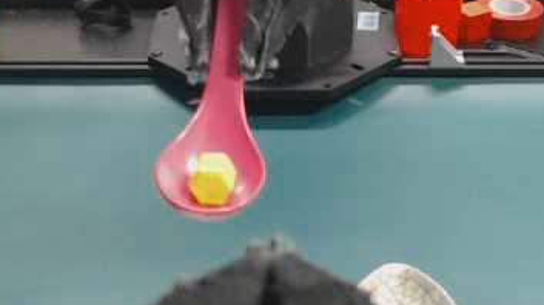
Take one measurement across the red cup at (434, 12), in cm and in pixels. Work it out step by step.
Physical size ≈ 5.4 cm
Edge pixels: (396, 12), (460, 12)
Size in the image = 460 − 396 = 64 px
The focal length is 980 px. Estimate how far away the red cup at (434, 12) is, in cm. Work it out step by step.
Distance from the camera = focal length × physical size / size in the image = 980 × 5.4 / 64 = 82.7 cm
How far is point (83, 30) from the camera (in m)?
0.883
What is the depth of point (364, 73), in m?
0.776
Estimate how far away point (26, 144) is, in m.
0.724
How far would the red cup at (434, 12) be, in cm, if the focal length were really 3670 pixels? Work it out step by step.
Distance from the camera = focal length × physical size / size in the image = 3670 × 5.4 / 64 = 309.7 cm
